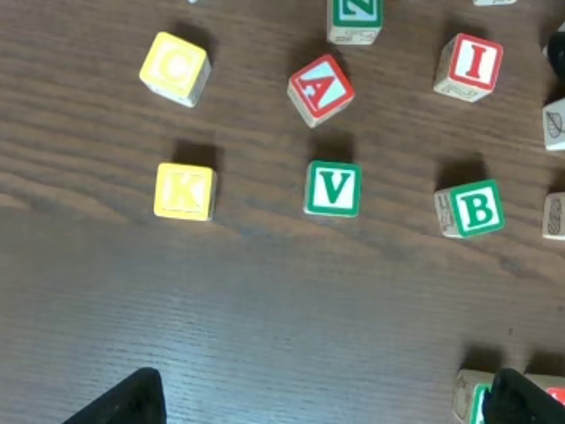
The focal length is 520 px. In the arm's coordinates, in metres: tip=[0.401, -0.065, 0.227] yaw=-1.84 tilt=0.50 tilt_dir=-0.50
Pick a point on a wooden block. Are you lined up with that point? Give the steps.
Wooden block: pixel (322, 94)
Spot straight below the gripper: (272, 281)
Error right in the image ≈ 0.026 m
Error up in the image ≈ 0.111 m
Image right, in the arm's axes = (cos(yaw), sin(yaw)) = (cos(-1.84), sin(-1.84)) = (-0.266, -0.964)
Image up, in the arm's axes = (-sin(yaw), cos(yaw)) = (0.964, -0.266)
Move = error right * image right + error up * image up = 0.026 * (-0.266, -0.964) + 0.111 * (0.964, -0.266) = (0.100, -0.055) m
New position = tip + move = (0.401, -0.065) + (0.100, -0.055) = (0.501, -0.120) m
Distance to move = sqrt(0.100^2 + (-0.055)^2) = 0.114 m
Lined up (within 0.02 m)? 0.114 >= 0.02, so no
